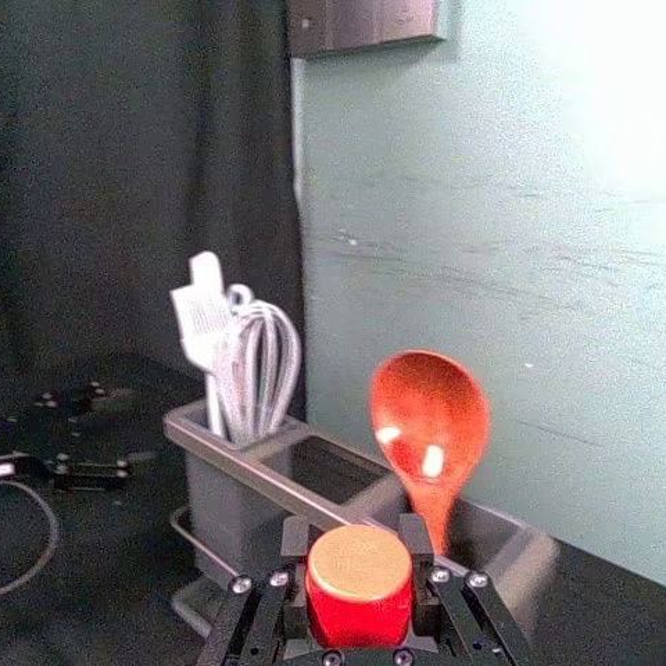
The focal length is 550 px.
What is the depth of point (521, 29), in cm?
67.6
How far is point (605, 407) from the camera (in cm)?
73.0
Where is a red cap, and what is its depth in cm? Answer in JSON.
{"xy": [360, 584], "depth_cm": 12.1}
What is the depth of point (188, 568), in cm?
45.0
